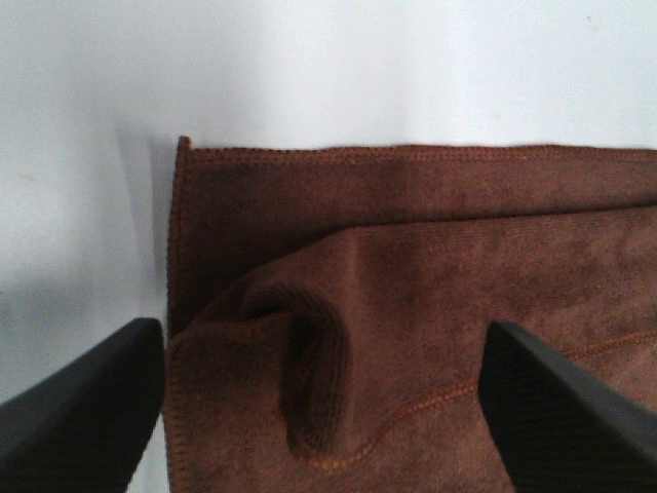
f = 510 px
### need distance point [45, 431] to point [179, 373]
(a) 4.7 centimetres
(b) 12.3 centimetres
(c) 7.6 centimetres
c

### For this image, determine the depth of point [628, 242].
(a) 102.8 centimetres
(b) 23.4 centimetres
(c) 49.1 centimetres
b

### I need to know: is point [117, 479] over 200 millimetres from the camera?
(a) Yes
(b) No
b

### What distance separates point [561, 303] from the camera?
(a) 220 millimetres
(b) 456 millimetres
a

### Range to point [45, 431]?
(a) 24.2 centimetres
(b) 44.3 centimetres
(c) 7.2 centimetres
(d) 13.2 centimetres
c

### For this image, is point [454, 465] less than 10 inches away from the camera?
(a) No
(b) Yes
b

